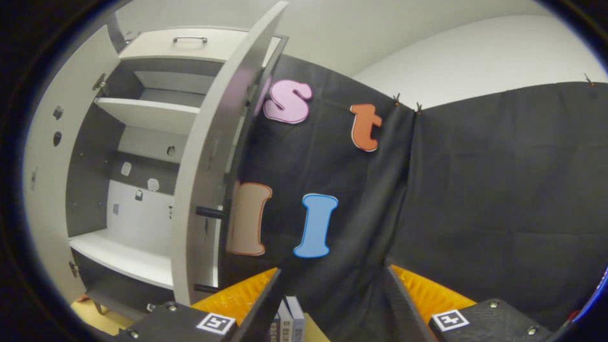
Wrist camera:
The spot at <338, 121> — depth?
It's roughly 881 millimetres from the lens.
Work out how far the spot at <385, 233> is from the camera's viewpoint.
Maybe 914 millimetres.
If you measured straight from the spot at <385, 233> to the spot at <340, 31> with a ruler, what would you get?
They're about 1860 millimetres apart.
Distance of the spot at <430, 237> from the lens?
It's about 735 millimetres away.
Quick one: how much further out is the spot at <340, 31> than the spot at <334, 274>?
Just about 570 millimetres.
